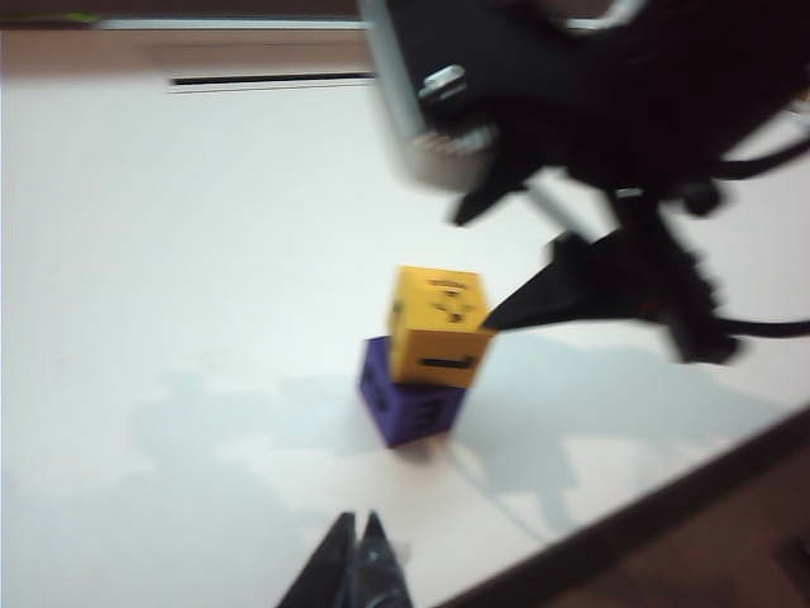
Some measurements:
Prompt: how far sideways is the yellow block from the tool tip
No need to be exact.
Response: 19 millimeters to the right.

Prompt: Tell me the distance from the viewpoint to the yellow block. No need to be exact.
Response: Approximately 315 millimeters.

